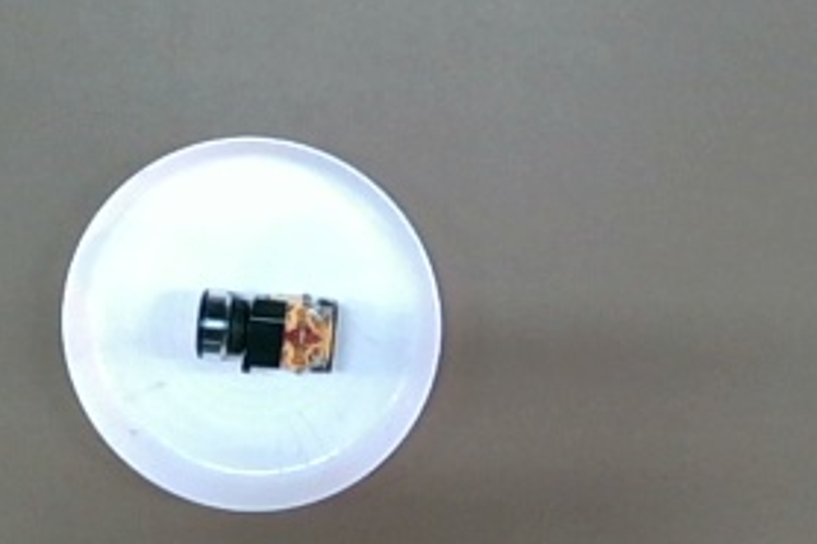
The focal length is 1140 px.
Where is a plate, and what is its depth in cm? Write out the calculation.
Location: (254, 216)
Edge pixels: (63, 324), (439, 324)
Apparent size = 439 - 63 = 376 px
Real size ≈ 18.5 cm
Distance = focal length · real size / apparent size = 1140 · 18.5 / 376 = 56.1 cm
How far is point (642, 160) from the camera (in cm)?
56.2
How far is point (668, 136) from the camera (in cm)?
56.0
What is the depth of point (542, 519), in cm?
58.9
